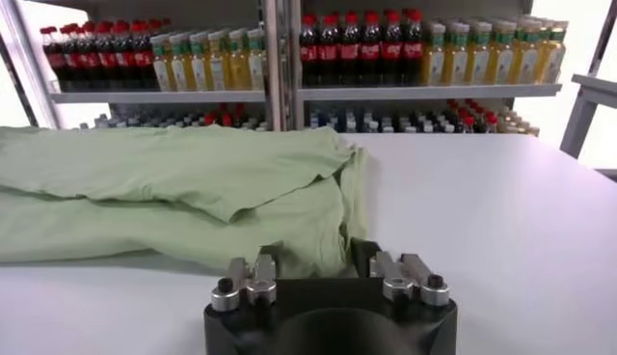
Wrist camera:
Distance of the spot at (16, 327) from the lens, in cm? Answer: 18.6
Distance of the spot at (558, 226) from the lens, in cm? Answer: 25.6
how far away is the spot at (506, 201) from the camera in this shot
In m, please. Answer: 0.292
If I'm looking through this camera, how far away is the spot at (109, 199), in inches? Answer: 11.9
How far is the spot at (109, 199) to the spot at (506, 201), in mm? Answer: 372
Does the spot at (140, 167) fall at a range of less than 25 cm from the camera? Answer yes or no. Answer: No.
